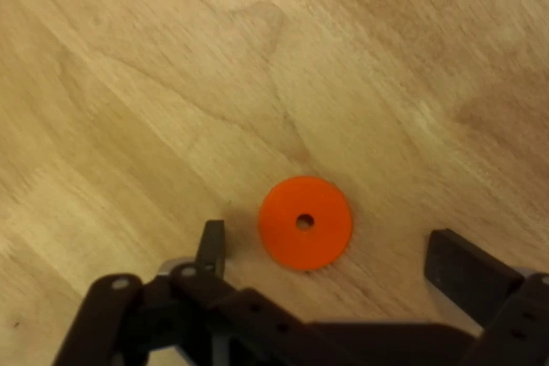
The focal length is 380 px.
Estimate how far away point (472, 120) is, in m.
0.149
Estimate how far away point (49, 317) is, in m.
0.172
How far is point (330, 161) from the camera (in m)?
0.155
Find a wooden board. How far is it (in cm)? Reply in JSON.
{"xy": [123, 114], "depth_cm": 16.1}
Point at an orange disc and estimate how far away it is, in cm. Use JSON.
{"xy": [304, 210], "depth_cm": 15.0}
